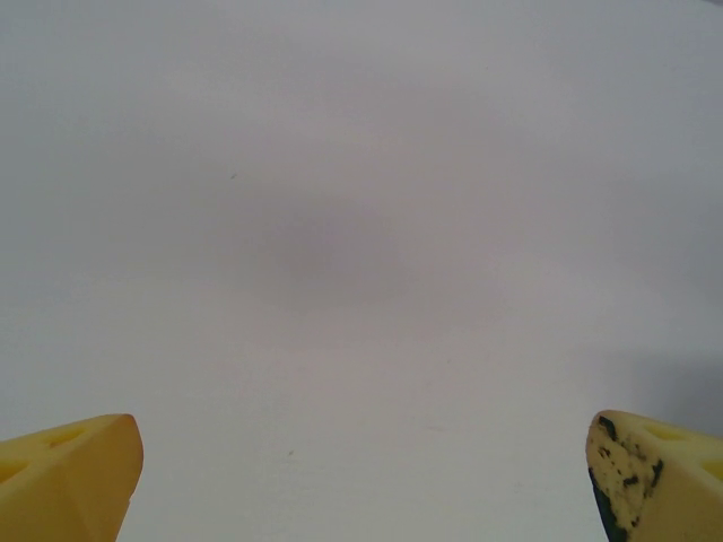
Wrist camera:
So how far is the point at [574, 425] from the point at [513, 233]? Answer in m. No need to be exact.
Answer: 0.14 meters.
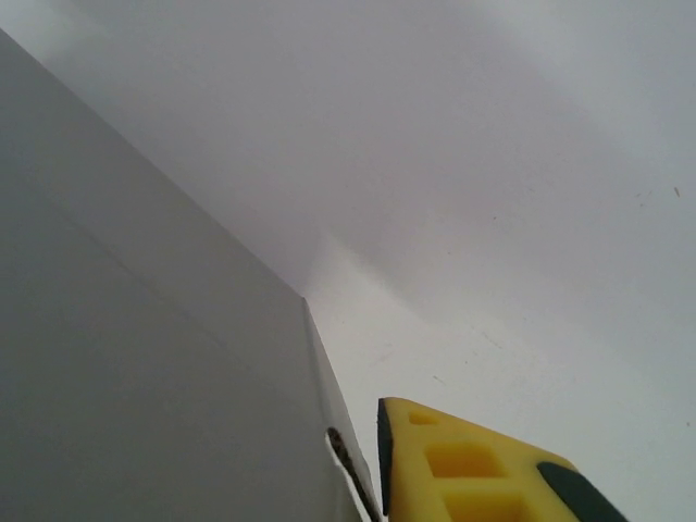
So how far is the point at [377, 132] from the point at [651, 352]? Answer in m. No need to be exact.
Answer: 0.19 meters.
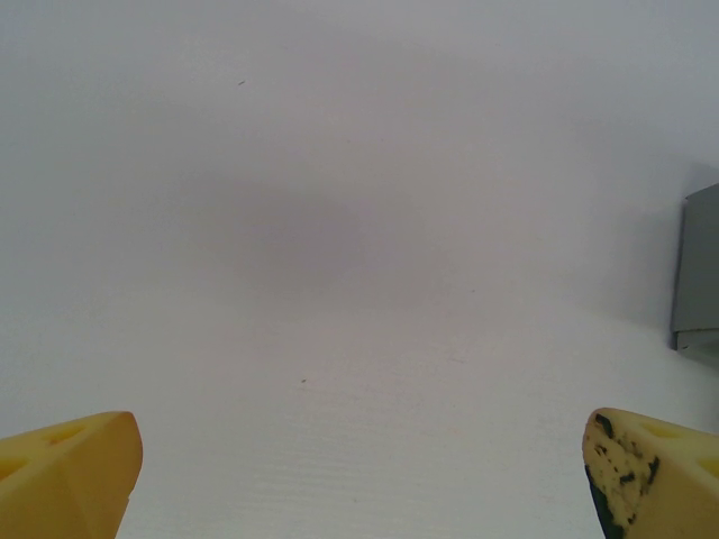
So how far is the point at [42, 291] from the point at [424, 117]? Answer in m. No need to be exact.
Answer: 0.24 meters.
